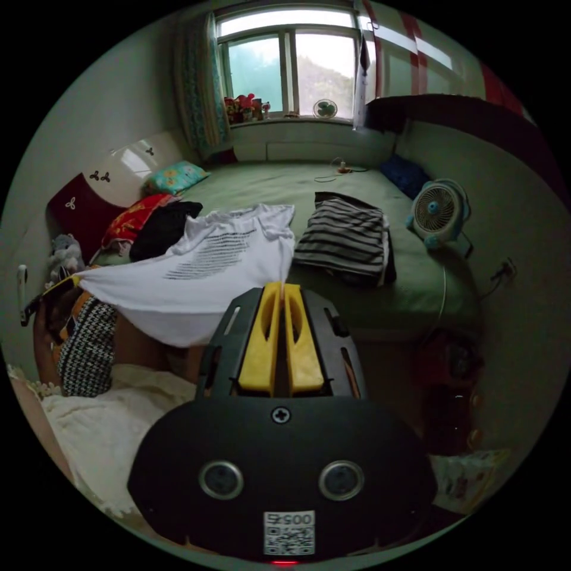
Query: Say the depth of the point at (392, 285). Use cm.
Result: 50.5 cm
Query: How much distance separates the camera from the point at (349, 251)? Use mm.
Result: 505 mm
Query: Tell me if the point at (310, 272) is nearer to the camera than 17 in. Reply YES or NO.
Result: NO
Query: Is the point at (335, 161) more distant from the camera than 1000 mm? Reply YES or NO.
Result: YES
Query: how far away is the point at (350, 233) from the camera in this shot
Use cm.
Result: 52.6 cm
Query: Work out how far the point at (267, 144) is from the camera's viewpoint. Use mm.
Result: 1542 mm
